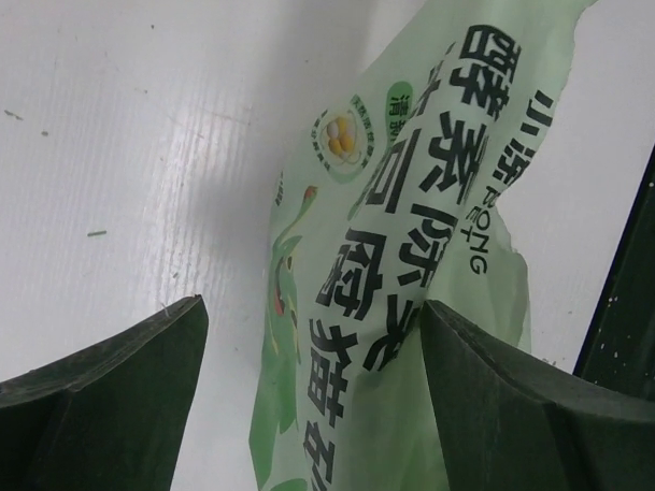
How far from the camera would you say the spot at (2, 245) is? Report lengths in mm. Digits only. 270
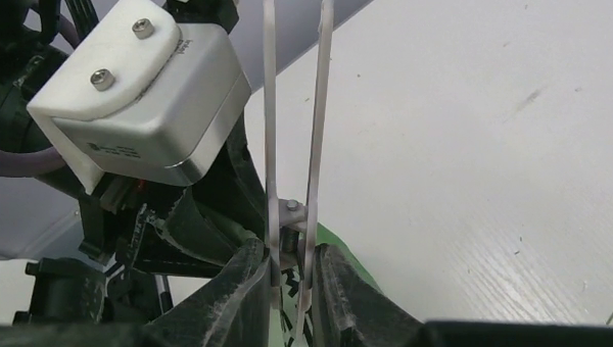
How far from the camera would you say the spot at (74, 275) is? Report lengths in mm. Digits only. 401
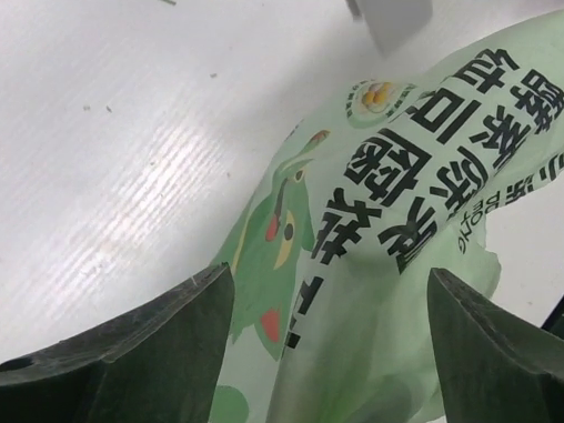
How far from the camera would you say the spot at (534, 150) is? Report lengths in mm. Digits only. 163
